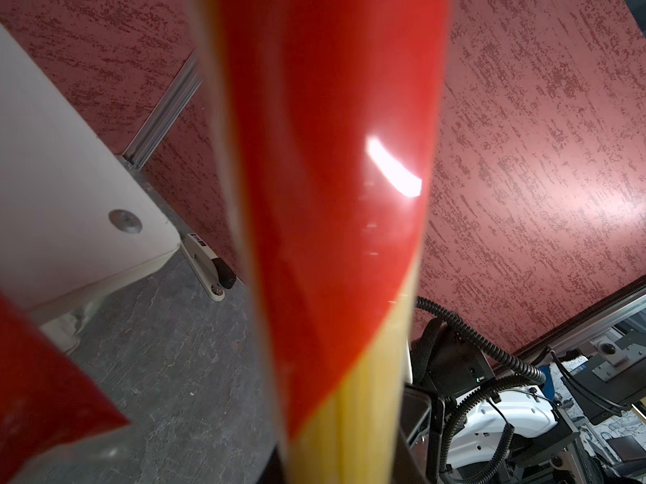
What's the depth of the spot at pixel column 124, row 239 in this frame?
Roughly 11.9 centimeters.
What's the length of the vector from the spot at pixel column 591, row 117 to the spot at pixel column 579, row 214?
Roughly 18.9 centimeters.
Less than 100 centimeters from the camera: is that where the spot at pixel column 155, row 81 is? (yes/no)
Yes.
Let me know the depth of the spot at pixel column 433, row 235.
Roughly 64.3 centimeters.
The spot at pixel column 598, row 209 — depth?
Roughly 56.1 centimeters.
For the log: distance between the spot at pixel column 155, row 81 and the spot at pixel column 565, row 103?
Roughly 84.1 centimeters.
How far is the spot at pixel column 591, row 117 from me, looking through this camera?
Roughly 51.6 centimeters.
how far apart the spot at pixel column 598, row 209 and the spot at pixel column 124, row 239
Roughly 82.5 centimeters.
